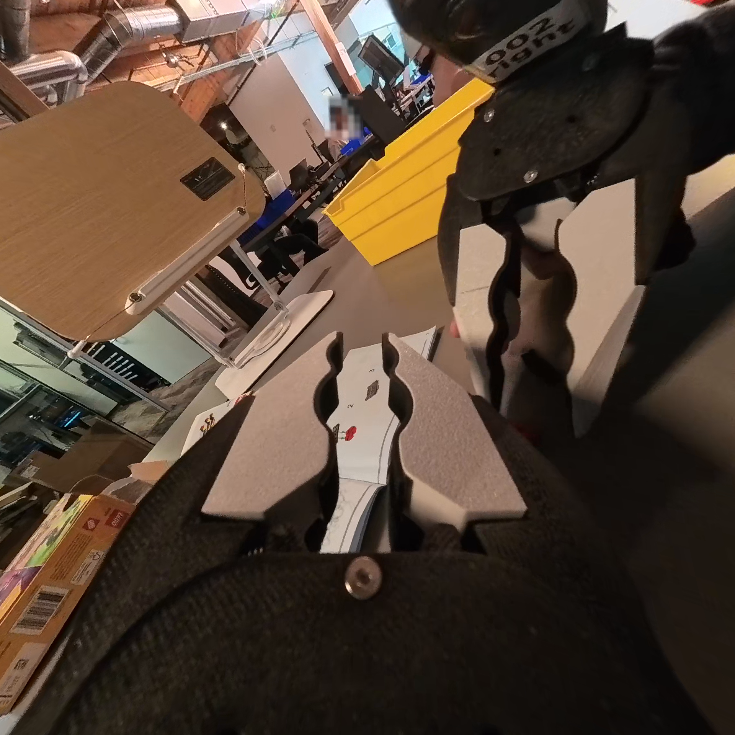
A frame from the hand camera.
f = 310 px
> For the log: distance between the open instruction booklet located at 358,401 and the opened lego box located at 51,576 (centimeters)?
32.4 cm
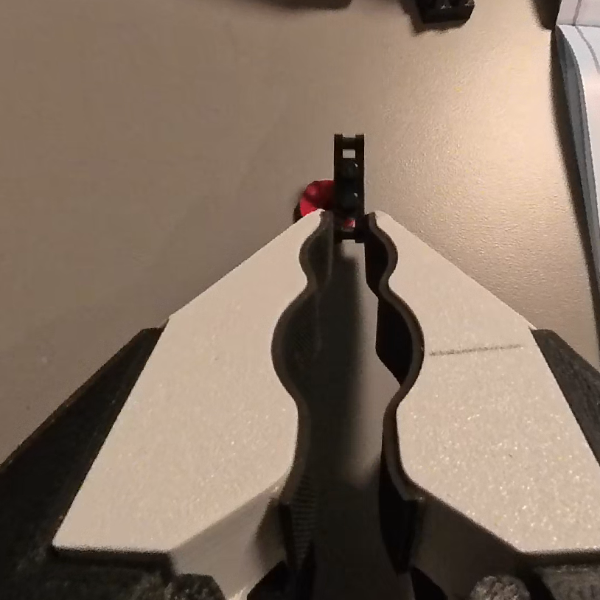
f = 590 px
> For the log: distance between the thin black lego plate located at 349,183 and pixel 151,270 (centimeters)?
5.6 cm
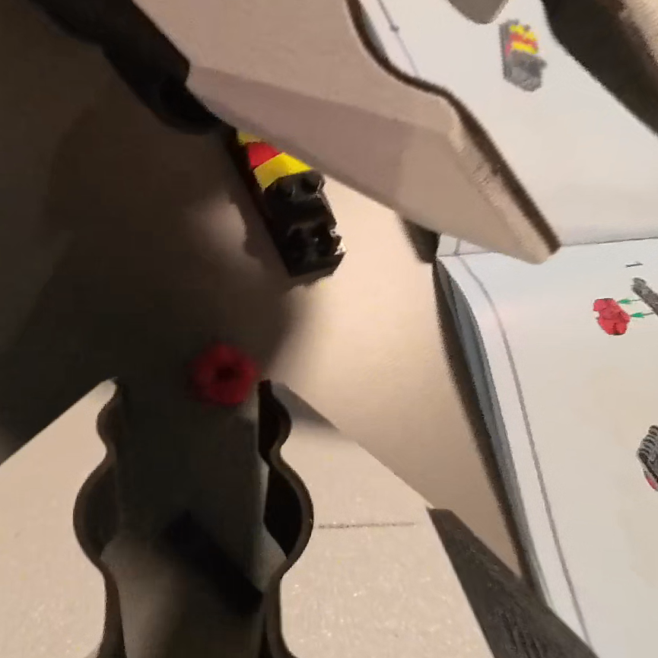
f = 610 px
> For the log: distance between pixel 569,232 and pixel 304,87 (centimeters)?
12.9 cm
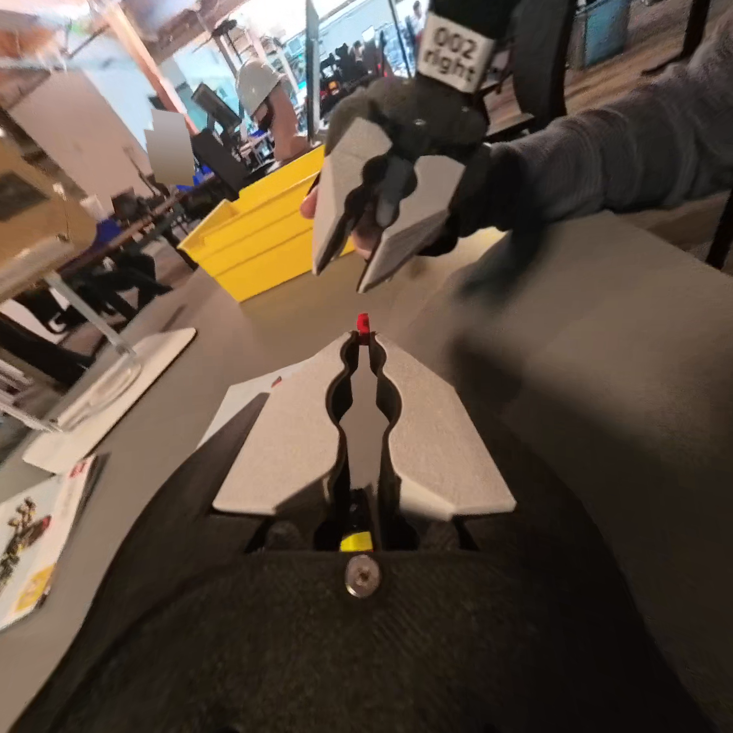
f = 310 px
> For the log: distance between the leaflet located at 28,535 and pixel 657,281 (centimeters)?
52.2 cm
